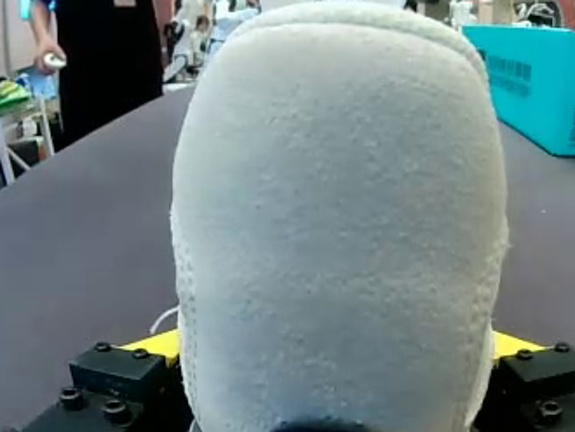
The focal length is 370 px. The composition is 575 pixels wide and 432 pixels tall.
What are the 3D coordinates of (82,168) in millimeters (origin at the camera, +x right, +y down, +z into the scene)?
(-245, -52, 384)

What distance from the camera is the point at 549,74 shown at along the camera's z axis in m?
0.307

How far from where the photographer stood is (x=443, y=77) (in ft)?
0.165

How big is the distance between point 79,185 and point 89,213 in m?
0.084

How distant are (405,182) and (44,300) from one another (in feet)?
0.708

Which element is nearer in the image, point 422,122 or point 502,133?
point 422,122

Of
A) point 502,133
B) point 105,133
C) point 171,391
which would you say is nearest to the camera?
point 171,391

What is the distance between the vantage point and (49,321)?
16.5 cm

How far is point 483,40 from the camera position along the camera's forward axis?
18.72 inches

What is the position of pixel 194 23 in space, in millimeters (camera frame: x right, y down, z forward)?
(-1277, -2453, 4186)

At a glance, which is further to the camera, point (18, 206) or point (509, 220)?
point (18, 206)

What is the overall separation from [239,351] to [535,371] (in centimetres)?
6.4

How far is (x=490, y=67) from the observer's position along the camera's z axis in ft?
1.511

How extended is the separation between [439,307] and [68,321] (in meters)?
0.186

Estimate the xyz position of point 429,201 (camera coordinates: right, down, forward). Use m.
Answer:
(0.021, -0.002, 0.051)

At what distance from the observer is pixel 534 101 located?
35.0 cm

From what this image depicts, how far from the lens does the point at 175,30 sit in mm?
3852

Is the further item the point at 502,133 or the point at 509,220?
the point at 502,133

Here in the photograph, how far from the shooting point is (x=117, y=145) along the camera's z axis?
455mm

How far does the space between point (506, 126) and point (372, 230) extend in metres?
0.486

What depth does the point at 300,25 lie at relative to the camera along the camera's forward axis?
0.177 feet

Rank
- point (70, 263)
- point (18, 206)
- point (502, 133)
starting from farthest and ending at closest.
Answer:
1. point (502, 133)
2. point (18, 206)
3. point (70, 263)

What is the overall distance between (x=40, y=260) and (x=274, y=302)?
0.240m
